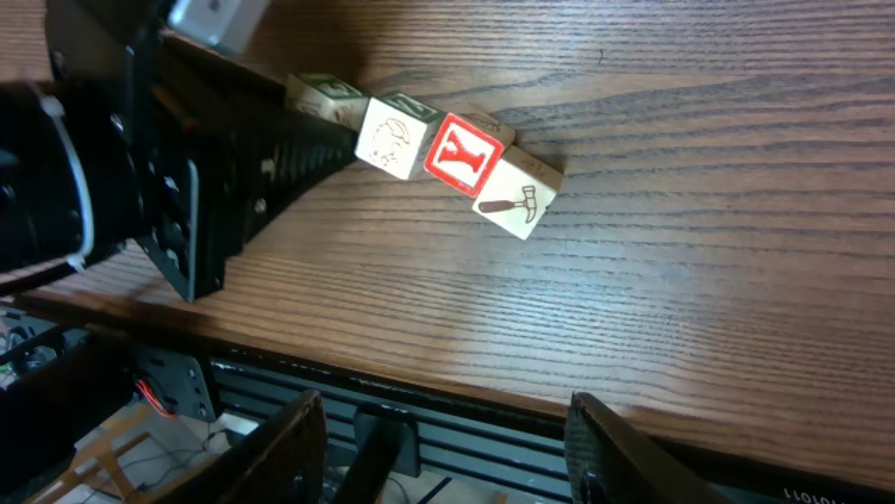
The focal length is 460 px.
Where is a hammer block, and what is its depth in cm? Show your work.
Position in the image: (523, 184)
Opposite edges: (499, 224), (538, 159)
Span in the image = √((538 - 499)² + (224 - 159)²) = 76 px
Actual span ≈ 3.6 cm
Depth = focal length × actual span / span in the image = 460 × 3.6 / 76 = 21.8 cm
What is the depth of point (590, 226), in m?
0.233
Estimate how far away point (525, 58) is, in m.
0.210
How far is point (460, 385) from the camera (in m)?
0.306
